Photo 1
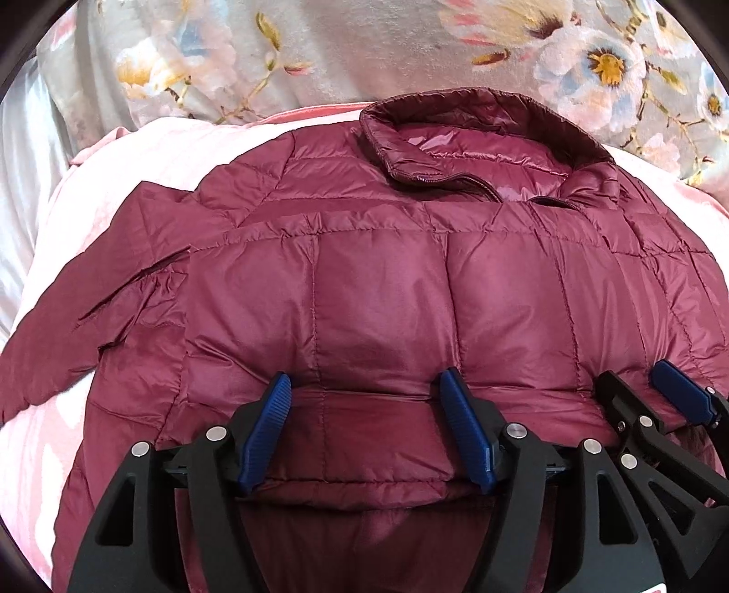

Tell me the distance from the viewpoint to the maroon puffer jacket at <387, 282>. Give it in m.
0.114
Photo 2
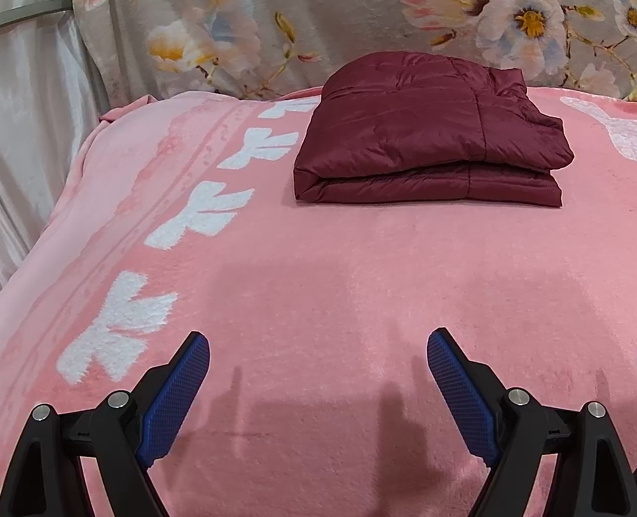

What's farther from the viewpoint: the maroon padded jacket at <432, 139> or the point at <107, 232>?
point at <107, 232>
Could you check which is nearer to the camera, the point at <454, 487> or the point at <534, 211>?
point at <454, 487>
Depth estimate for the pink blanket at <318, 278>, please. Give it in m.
0.200
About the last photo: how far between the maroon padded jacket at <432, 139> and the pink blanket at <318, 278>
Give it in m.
0.140
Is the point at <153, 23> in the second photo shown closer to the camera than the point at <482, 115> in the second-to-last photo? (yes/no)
no
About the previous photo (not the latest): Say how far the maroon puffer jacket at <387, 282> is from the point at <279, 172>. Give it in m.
0.156
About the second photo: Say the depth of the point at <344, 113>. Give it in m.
0.274
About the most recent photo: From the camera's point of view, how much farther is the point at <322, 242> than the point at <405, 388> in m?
0.096
